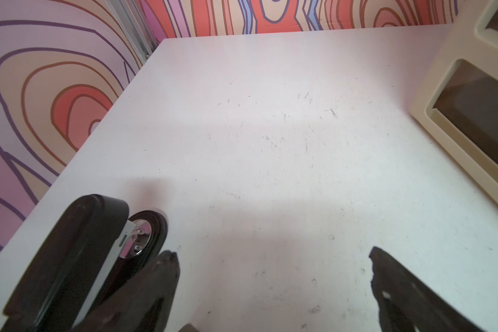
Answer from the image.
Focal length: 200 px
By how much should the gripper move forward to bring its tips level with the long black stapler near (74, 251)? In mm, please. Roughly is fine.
Approximately 20 mm.
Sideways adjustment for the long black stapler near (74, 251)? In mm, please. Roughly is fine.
Left 119 mm.
